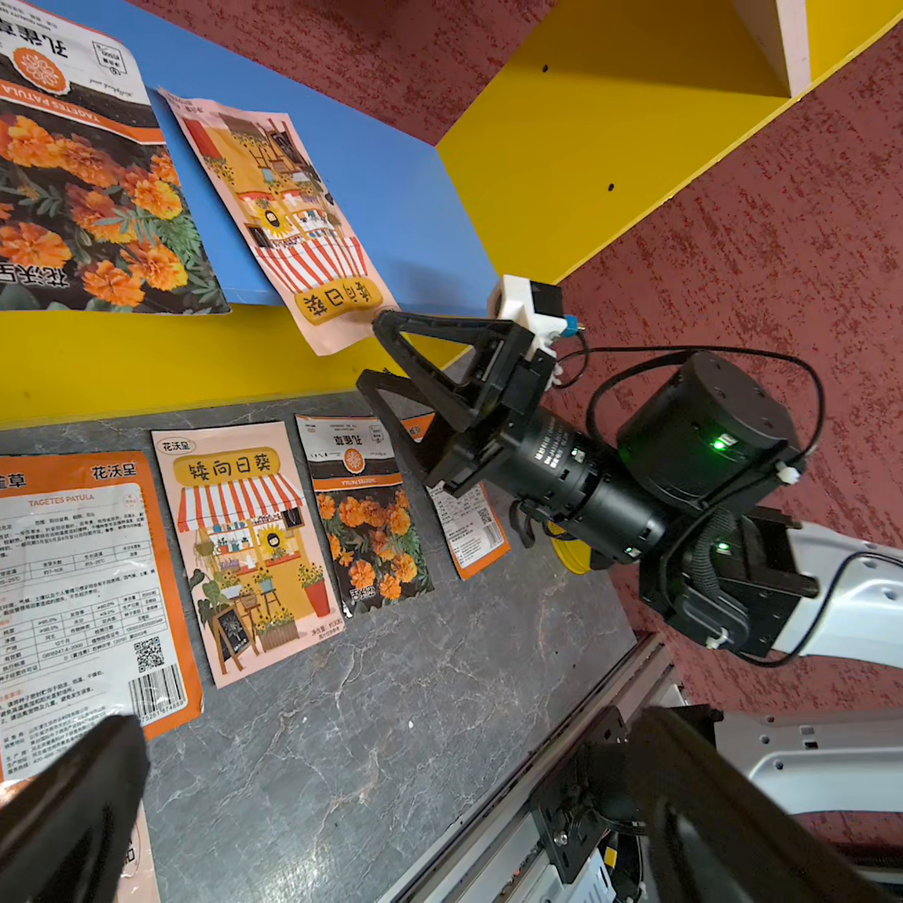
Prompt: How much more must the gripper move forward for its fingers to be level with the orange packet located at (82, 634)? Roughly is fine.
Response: 6 in

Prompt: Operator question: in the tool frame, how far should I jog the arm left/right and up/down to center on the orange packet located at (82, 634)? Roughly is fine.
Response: Left: 7 in, down: 5 in

